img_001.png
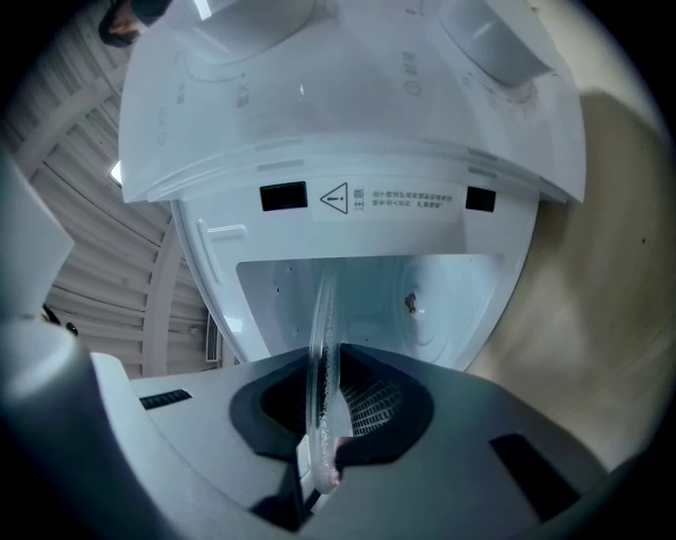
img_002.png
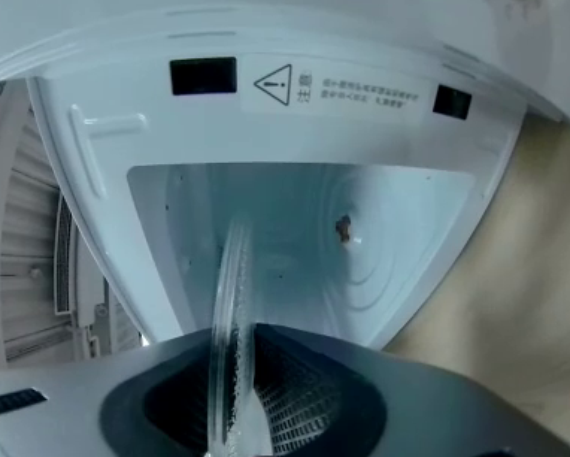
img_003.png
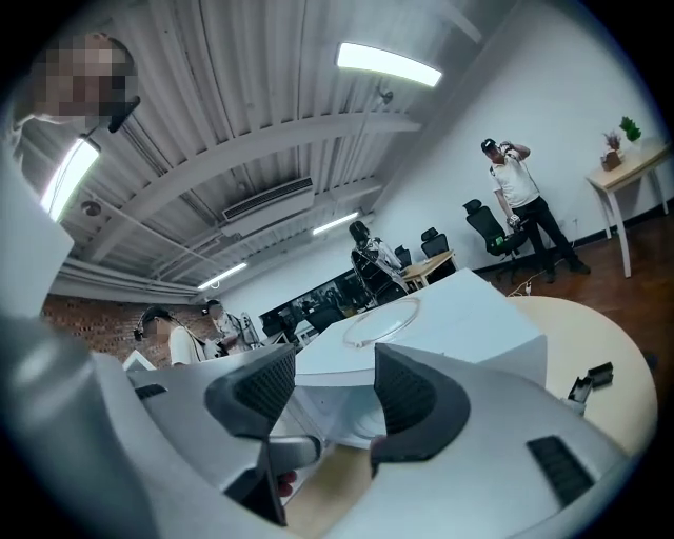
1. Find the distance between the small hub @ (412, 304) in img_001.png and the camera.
About 0.253 metres.
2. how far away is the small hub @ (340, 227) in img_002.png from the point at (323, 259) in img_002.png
About 0.089 metres.
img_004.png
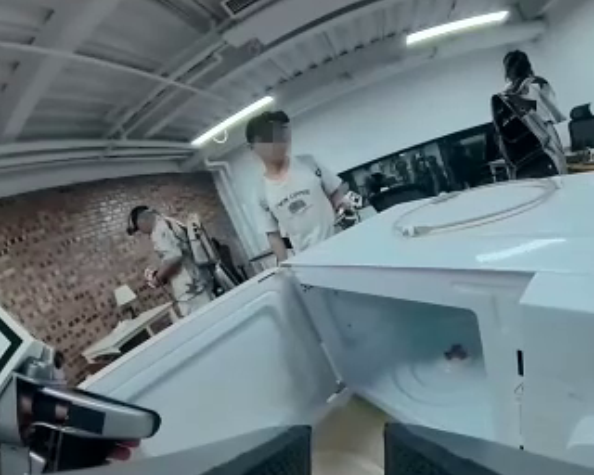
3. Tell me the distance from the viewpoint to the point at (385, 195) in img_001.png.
About 0.066 metres.
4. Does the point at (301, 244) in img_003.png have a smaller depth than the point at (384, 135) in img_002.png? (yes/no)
No.
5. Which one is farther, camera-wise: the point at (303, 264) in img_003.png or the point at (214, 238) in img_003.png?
The point at (303, 264) in img_003.png.
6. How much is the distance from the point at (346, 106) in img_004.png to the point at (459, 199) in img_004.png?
About 4.194 metres.
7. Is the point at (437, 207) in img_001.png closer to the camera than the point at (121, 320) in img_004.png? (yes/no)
Yes.
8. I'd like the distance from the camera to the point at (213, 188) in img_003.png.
About 1.717 metres.
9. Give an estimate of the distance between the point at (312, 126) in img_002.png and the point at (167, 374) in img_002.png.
About 0.101 metres.
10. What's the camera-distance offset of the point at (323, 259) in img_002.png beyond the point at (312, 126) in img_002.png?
About 0.291 metres.
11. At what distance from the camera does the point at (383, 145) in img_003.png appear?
About 2.540 metres.
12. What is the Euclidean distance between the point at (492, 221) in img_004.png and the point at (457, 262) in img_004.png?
About 0.075 metres.
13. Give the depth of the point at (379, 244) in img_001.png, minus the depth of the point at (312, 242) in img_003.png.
-4.171 metres.
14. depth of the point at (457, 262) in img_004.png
About 0.158 metres.
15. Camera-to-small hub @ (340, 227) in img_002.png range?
About 0.299 metres.
